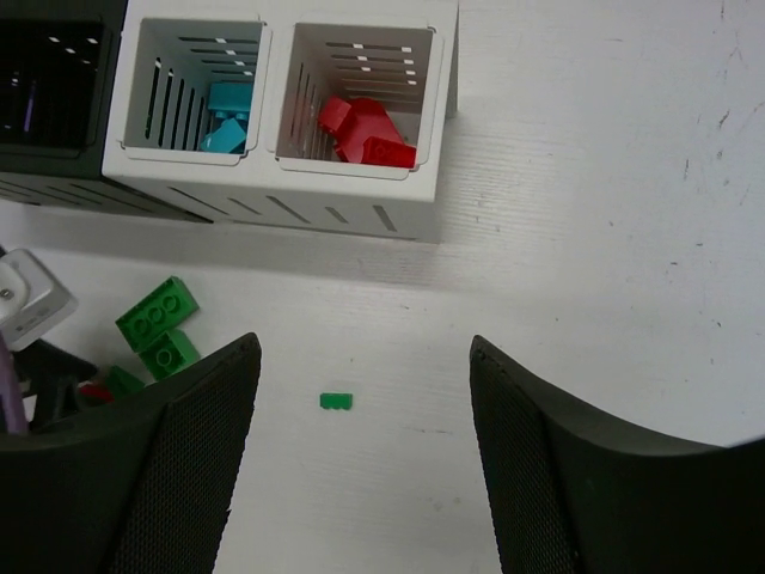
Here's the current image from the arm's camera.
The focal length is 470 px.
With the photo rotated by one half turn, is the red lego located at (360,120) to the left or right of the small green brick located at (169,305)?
Left
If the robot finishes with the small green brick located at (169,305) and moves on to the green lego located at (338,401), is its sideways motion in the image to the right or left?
Right
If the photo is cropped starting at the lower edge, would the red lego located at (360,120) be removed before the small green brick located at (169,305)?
No
